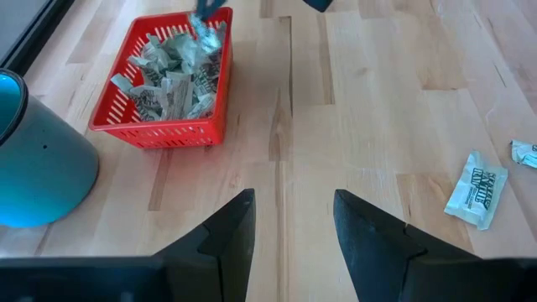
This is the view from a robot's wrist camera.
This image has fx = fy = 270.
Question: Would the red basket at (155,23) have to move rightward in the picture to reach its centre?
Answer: yes

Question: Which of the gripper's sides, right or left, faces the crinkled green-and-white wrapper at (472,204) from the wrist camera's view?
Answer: right

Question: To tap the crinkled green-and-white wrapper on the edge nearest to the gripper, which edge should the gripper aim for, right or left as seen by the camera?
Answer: left

